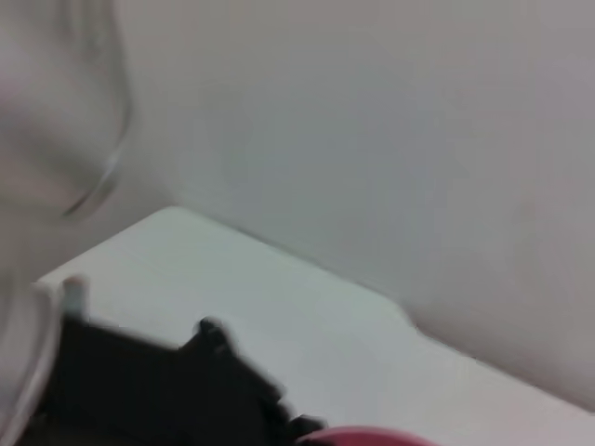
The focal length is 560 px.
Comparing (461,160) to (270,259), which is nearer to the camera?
(461,160)

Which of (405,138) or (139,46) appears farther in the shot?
(139,46)

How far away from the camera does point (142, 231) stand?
73.8cm

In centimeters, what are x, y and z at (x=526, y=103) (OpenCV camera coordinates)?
(14.7, -8.0, 37.4)

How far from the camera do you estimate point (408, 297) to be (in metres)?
0.546

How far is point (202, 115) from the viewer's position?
63.9cm

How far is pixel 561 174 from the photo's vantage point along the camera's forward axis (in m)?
0.380

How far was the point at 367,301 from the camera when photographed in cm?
56.6

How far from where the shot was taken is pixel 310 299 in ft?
1.902

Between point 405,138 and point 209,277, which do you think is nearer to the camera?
point 405,138

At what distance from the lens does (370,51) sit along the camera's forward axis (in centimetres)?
44.2

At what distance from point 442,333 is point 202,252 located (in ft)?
0.979

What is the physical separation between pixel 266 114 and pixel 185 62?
123 mm

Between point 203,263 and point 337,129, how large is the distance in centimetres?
25.1

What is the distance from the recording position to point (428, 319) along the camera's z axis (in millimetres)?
541

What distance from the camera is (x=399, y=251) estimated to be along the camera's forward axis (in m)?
0.522

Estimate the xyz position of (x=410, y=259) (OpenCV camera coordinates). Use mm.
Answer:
(98, 33, 518)

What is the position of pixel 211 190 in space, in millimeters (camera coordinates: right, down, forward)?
(-116, -42, 704)

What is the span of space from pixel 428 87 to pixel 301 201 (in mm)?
208

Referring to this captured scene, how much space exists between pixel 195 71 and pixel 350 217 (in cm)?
23.6

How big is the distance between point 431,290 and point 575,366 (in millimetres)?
130
